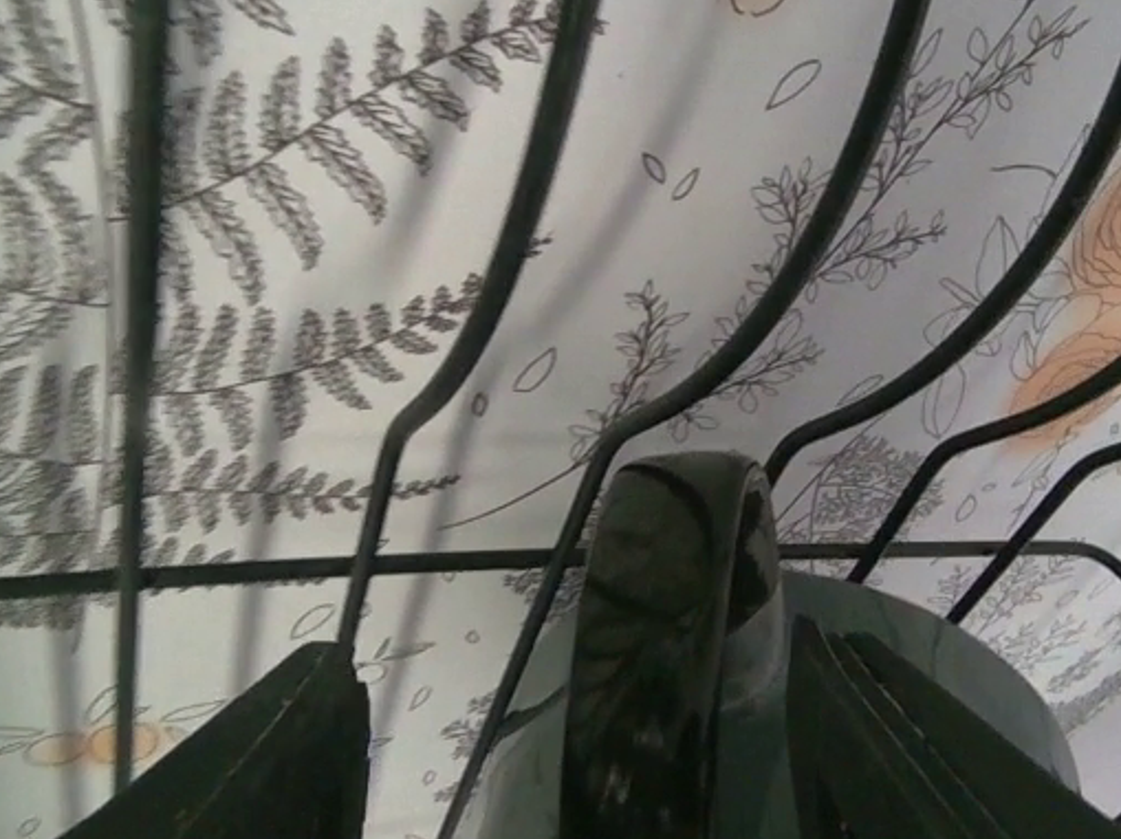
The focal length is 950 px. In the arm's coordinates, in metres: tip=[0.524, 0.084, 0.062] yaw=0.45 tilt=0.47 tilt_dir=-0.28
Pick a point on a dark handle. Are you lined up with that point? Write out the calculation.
Dark handle: at (681, 580)
Spot straight below the gripper: (473, 370)
Offset right in the picture ~ 0.010 m
Offset up in the picture ~ 0.009 m (measured in the arm's xy plane; from this camera angle, the point appears below the landing spot)
Picture right, in the arm's axes = (cos(yaw), sin(yaw)) = (cos(0.45), sin(0.45)) = (0.900, 0.435)
Picture up, in the arm's axes = (-sin(yaw), cos(yaw)) = (-0.435, 0.900)
Move = offset right * picture right + offset up * picture up = 0.010 * (0.900, 0.435) + 0.009 * (-0.435, 0.900) = (0.005, 0.012) m
New position = tip + move = (0.524, 0.084) + (0.005, 0.012) = (0.529, 0.096) m
Length of the move = sqrt(0.005**2 + 0.012**2) = 0.013 m
Lined up (within 0.02 m)? 0.013 < 0.02, so yes
